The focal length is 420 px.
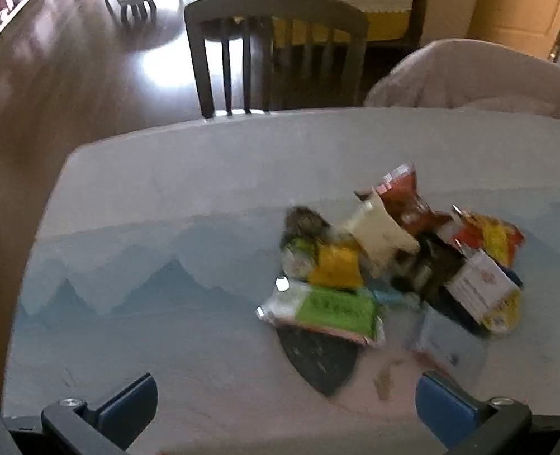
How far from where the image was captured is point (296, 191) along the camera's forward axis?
0.528 meters

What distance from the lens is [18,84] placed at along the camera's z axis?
85.79 inches

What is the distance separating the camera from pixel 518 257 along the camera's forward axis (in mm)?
471

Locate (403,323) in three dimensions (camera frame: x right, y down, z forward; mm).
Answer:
(130, 99, 418)

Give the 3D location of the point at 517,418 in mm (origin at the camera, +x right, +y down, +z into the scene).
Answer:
(55, 42, 77)

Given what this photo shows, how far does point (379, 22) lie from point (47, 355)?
78.19 inches

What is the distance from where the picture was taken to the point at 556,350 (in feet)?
1.288

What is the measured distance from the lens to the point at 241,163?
558 millimetres

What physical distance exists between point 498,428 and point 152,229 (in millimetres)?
466

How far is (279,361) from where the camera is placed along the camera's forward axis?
39.4 cm

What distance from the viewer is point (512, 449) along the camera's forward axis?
7.2cm

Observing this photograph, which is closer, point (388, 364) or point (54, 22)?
point (388, 364)

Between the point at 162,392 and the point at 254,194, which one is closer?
the point at 162,392

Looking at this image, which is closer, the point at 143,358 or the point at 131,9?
the point at 143,358

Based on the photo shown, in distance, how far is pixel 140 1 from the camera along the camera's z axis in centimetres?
248.6

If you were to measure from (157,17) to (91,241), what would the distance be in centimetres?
266.2

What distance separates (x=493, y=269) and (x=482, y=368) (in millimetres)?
106

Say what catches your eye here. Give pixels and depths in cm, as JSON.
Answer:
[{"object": "bench", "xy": [136, 216], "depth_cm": 50.4}]
